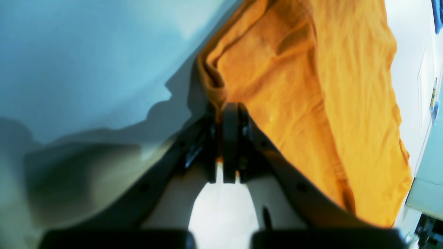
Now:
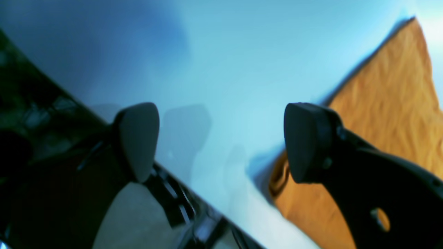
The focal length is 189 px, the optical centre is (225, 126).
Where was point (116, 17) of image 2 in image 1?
out of view
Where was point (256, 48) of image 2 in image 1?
out of view
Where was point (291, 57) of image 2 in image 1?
out of view
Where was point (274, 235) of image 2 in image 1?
out of view
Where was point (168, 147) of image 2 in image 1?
out of view
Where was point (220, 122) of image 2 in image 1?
out of view
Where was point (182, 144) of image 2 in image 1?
out of view
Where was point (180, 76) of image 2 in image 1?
out of view
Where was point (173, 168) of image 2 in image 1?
out of view
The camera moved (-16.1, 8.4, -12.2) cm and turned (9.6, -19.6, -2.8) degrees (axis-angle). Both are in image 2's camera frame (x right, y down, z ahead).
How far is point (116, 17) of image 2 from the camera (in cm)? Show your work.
Match in image 1: out of view, so can't triangulate
Depth ≈ 16.6 cm
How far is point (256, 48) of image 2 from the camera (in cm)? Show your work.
Match in image 1: out of view, so can't triangulate
Depth ≈ 19.9 cm
